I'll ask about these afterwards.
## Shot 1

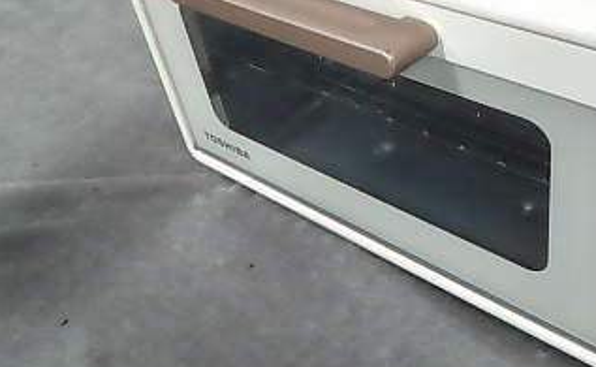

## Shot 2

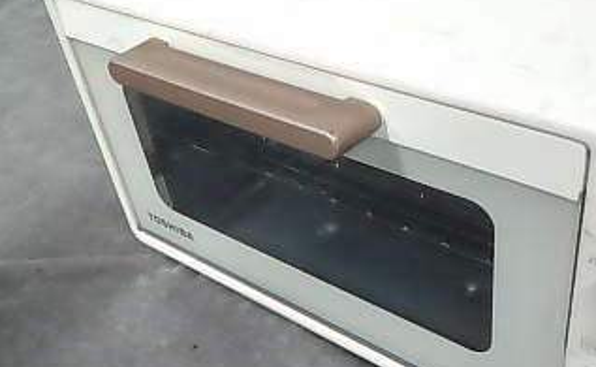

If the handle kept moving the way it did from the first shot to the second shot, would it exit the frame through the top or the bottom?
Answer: The bottom.
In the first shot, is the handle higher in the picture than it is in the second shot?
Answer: Yes.
